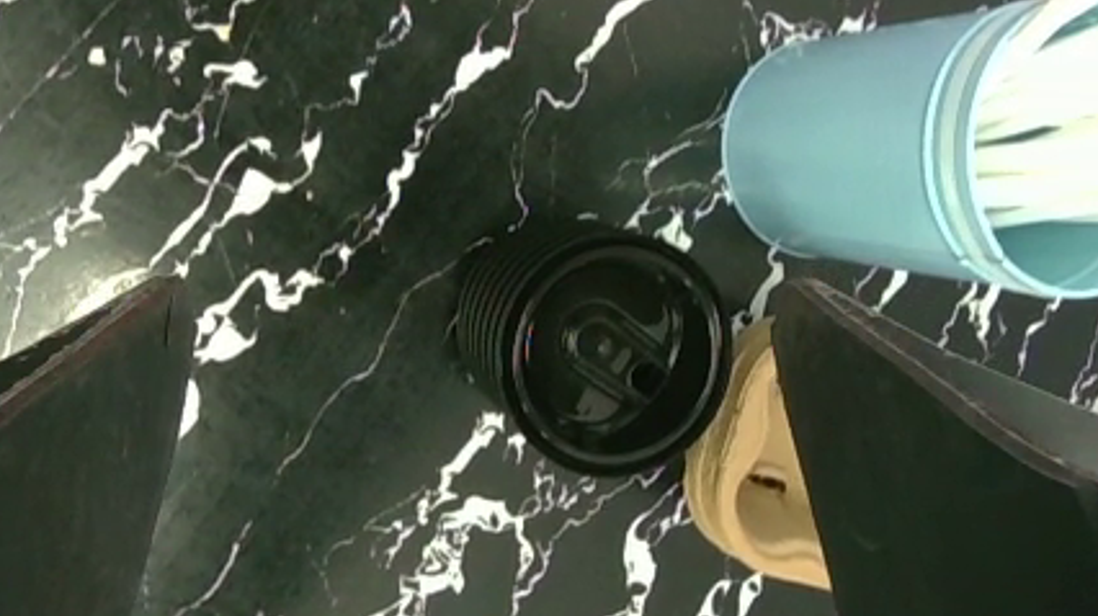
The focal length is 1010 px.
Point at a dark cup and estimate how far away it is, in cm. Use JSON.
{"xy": [594, 328], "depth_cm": 38.1}
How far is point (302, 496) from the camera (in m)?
0.42
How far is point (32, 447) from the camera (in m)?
0.10
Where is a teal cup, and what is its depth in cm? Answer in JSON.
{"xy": [851, 127], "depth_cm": 39.1}
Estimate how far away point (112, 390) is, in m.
0.12
